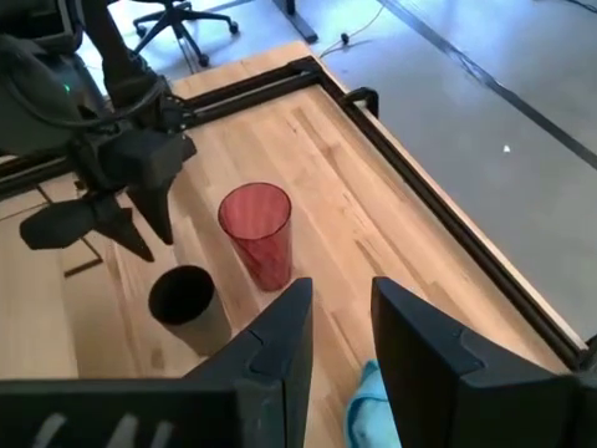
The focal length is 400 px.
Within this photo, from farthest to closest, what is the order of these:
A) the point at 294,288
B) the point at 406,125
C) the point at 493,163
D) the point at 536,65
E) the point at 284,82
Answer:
1. the point at 536,65
2. the point at 406,125
3. the point at 493,163
4. the point at 284,82
5. the point at 294,288

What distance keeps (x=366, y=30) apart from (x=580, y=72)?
130.0cm

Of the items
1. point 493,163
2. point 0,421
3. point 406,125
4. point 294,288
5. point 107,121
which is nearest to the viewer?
point 0,421

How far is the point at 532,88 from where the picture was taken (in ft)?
7.167

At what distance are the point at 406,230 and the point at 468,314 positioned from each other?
160 mm

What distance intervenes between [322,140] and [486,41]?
2.259m

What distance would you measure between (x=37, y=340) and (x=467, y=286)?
54.3 cm

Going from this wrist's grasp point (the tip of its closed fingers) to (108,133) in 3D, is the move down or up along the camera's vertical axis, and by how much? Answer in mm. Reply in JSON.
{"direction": "up", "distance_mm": 99}

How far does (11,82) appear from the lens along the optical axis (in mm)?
276

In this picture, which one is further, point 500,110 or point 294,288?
point 500,110

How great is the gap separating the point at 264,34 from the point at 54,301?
2657 mm

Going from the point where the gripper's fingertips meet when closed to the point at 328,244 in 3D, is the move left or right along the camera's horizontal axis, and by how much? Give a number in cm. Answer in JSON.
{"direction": "right", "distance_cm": 3.6}

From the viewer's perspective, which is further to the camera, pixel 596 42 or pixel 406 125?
pixel 596 42

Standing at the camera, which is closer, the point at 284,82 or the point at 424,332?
the point at 424,332

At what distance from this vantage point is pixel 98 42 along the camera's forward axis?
1.171ft

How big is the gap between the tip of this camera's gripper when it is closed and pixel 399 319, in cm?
2.8

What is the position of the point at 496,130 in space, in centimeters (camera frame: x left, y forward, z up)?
(-100.5, 201.4, 47.5)

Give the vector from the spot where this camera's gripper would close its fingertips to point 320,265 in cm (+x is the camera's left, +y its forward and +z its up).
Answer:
(-2.1, 51.6, -4.5)

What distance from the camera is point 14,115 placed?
28.1 centimetres

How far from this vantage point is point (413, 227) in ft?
2.141

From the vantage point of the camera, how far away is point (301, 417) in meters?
0.081

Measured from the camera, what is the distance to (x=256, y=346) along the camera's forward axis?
68 millimetres

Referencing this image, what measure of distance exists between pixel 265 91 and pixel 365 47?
1.928m

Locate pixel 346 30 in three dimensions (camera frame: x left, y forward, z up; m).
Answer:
(-0.323, 2.693, 1.292)

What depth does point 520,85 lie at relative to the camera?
2.215 metres

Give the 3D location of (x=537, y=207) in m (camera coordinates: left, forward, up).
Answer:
(-1.037, 1.715, 0.072)

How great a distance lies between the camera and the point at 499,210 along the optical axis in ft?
5.637
